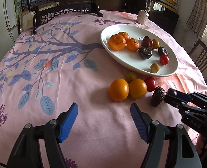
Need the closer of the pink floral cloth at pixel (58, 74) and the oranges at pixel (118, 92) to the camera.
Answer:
The oranges.
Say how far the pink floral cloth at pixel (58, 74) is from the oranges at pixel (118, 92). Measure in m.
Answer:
~0.132 m.
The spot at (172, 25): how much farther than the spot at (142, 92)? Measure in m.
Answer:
~0.807 m.
